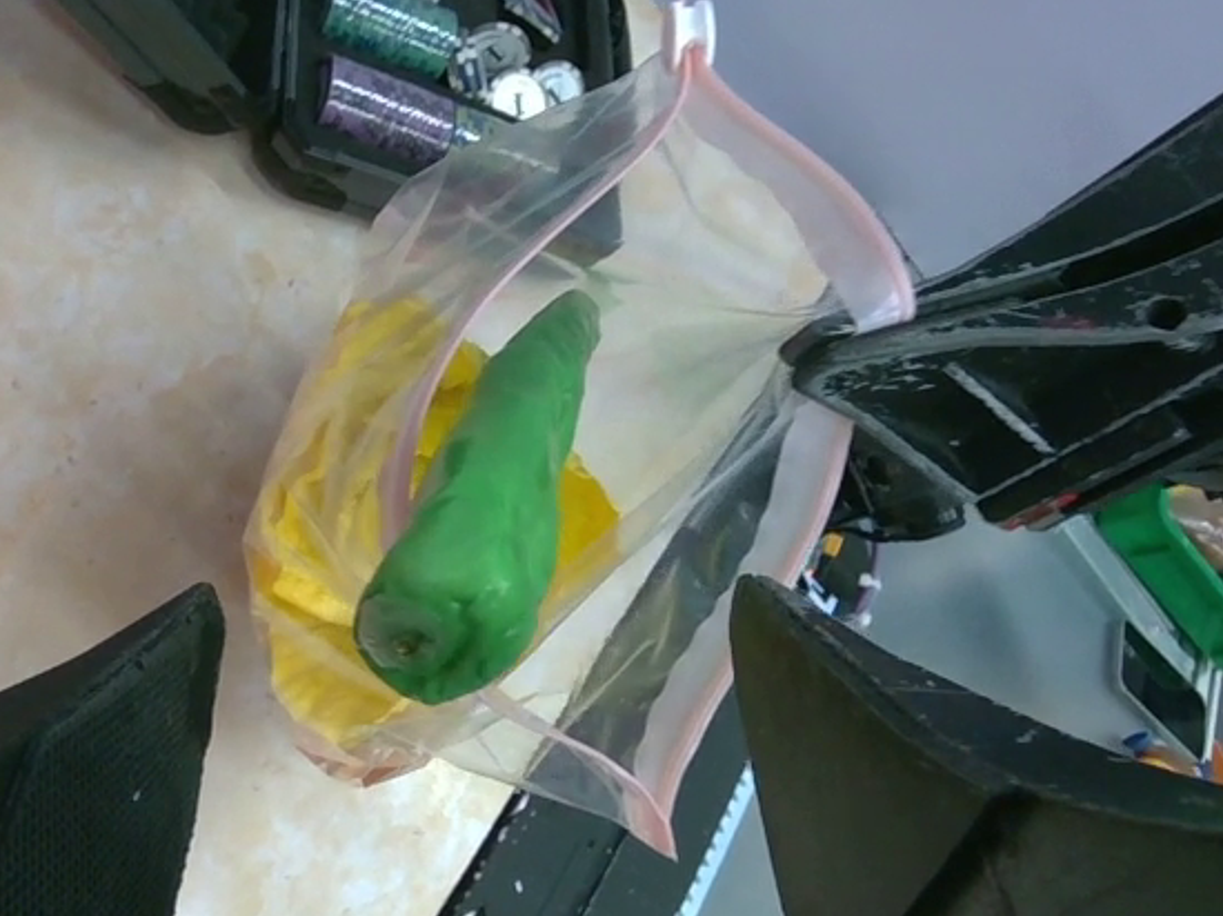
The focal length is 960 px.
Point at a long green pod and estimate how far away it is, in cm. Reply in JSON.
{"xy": [450, 603], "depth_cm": 14.4}
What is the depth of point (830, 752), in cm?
10.6
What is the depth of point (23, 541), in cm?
39.4
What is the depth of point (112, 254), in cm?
44.6
